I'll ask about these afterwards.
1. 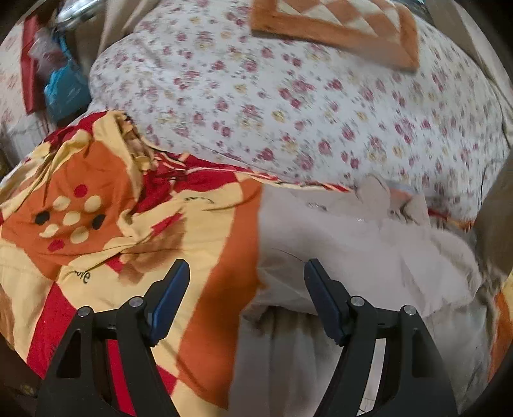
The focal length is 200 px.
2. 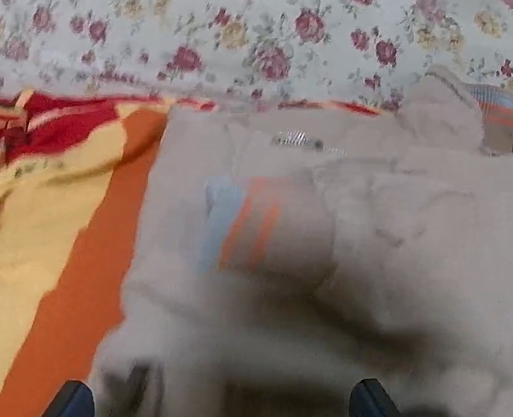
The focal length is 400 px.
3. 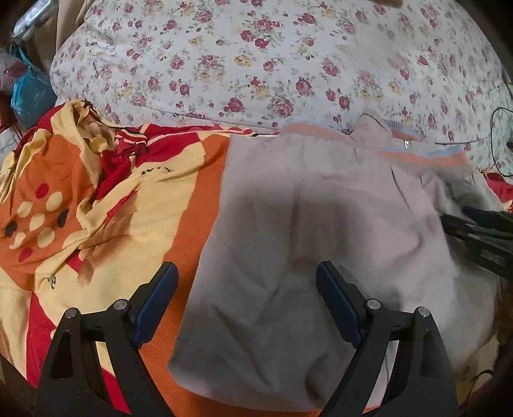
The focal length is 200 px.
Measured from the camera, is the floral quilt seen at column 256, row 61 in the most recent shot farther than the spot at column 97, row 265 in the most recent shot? yes
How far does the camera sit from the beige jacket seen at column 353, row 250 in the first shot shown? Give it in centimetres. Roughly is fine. 22
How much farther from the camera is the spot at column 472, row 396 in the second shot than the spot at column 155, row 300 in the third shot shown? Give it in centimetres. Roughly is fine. 4
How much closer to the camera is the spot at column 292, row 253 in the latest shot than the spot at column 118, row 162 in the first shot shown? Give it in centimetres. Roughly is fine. 18
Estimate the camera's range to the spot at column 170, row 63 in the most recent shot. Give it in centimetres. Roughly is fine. 26
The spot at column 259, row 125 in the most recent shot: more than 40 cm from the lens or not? no
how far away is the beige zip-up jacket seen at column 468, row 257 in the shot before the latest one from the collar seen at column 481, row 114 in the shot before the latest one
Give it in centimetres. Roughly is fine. 17
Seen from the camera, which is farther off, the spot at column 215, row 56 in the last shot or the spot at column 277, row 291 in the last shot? spot at column 215, row 56 in the last shot
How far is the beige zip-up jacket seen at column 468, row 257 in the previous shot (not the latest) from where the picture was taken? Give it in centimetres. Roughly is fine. 17
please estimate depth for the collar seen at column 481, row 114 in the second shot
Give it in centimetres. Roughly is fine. 28
